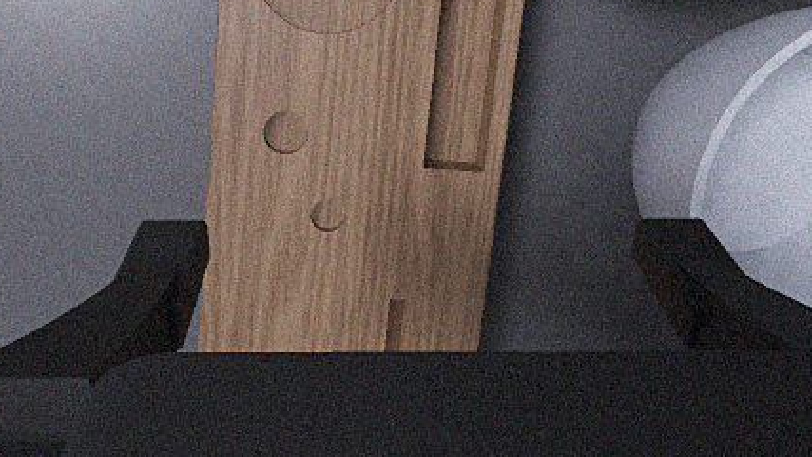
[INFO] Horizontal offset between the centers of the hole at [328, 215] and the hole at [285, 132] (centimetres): 2.9cm
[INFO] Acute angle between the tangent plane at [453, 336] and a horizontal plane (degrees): 0°
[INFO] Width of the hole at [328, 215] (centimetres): 1.1cm
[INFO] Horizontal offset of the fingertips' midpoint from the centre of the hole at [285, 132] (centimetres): 2.5cm
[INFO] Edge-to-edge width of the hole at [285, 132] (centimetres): 1.3cm
